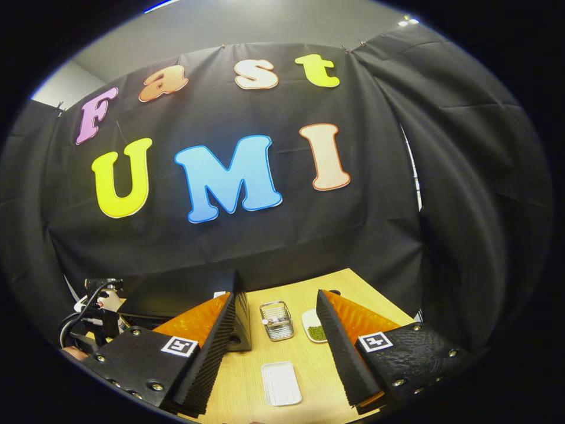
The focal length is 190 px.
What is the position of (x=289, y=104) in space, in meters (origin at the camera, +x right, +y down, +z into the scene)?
(0.035, -0.475, 0.627)

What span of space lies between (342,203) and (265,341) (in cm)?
60.7

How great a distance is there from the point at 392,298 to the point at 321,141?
2.834 feet

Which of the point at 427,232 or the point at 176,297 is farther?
the point at 427,232

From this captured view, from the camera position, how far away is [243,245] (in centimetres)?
65.8

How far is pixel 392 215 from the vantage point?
2.321ft

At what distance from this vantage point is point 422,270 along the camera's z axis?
0.663 meters

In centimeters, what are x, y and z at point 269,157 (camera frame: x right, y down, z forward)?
(-4.3, -21.9, 64.2)

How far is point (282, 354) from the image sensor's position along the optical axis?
1.139ft

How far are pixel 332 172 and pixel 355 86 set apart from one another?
1.685 ft

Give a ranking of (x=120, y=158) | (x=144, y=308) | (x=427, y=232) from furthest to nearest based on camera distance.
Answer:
(x=427, y=232)
(x=120, y=158)
(x=144, y=308)

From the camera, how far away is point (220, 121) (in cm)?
58.5

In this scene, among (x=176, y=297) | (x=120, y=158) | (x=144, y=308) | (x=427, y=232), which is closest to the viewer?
(x=144, y=308)

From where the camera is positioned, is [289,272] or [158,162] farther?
[289,272]

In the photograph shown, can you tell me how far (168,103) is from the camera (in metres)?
0.522

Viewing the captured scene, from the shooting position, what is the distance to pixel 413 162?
0.615 m

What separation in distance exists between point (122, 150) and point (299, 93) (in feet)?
2.470

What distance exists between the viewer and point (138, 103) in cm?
48.4

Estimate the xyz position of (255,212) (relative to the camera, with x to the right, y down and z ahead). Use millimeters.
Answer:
(-93, 1, 656)

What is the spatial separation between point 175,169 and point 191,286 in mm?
446

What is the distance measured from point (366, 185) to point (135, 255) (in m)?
0.985

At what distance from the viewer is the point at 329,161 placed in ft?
2.242
